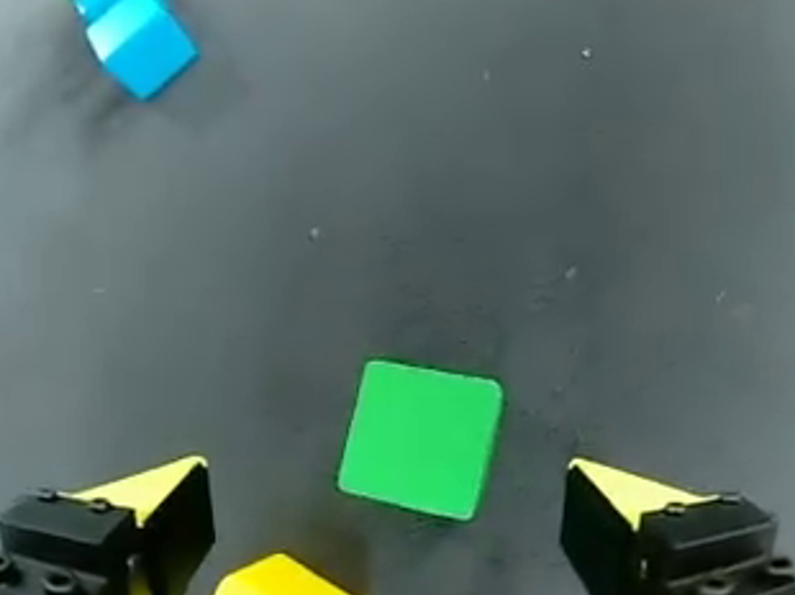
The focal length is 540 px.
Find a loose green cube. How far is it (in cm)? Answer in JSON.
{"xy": [421, 437], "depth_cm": 10.7}
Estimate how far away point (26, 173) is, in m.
0.207
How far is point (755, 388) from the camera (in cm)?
11.5
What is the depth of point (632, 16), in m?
0.155
